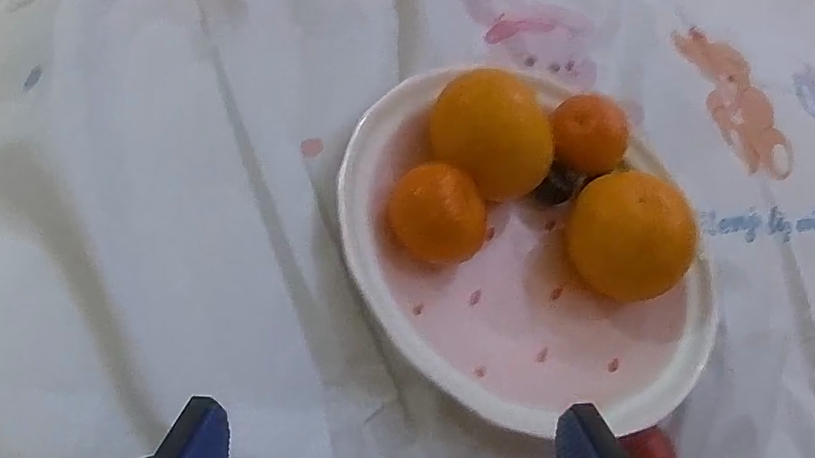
**How far apart are the large orange seen at (488, 124) and the pink-and-white plate seen at (508, 328) in real space, point to point?
(A) 16 centimetres
(B) 9 centimetres**
(B) 9 centimetres

**For my lab report, what is the width of the large orange seen at (488, 124)?
(A) 27 centimetres
(B) 6 centimetres
(C) 3 centimetres
(D) 13 centimetres**
(B) 6 centimetres

**What's the depth of the pink-and-white plate in this frame?
(A) 36 centimetres
(B) 24 centimetres**
(B) 24 centimetres

**What's the z-distance of the large orange seen at (488, 124) from the camera?
(A) 12 centimetres
(B) 23 centimetres**
(B) 23 centimetres

